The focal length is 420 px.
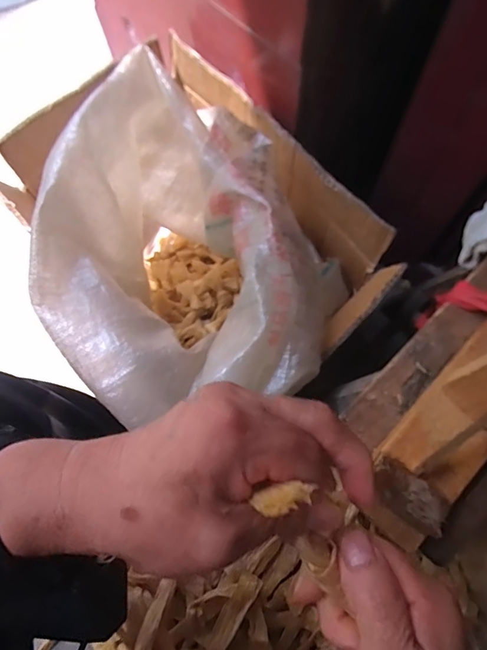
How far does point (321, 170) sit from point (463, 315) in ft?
0.789

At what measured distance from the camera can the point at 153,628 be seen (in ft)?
1.469

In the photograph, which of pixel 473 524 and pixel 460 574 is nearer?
pixel 473 524

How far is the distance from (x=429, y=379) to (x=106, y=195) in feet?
1.175

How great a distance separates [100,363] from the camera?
369mm

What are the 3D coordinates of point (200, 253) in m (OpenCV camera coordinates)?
(-0.068, -0.113, 0.673)

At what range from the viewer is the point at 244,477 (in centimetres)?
16.1

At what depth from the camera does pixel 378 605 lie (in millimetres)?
178

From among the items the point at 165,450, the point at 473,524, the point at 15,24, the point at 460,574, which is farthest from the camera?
the point at 15,24

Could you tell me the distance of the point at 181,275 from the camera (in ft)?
2.094

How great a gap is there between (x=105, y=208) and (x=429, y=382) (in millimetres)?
356

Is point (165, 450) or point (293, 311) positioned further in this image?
point (293, 311)

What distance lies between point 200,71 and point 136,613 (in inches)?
25.84

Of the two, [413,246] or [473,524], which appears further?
[413,246]

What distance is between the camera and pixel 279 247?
39.6 centimetres

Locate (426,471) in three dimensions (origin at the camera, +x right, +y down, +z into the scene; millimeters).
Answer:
(132, 106, 306)

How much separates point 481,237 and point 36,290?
0.405 meters

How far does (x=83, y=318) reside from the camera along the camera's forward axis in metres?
0.378

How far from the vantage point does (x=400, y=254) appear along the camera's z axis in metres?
0.656

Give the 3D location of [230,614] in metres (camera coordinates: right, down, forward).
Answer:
(-0.013, 0.301, 0.442)

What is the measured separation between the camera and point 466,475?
0.307 metres

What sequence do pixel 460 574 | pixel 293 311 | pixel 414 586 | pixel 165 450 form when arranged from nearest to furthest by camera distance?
pixel 165 450, pixel 414 586, pixel 293 311, pixel 460 574

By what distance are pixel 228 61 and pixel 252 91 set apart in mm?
48
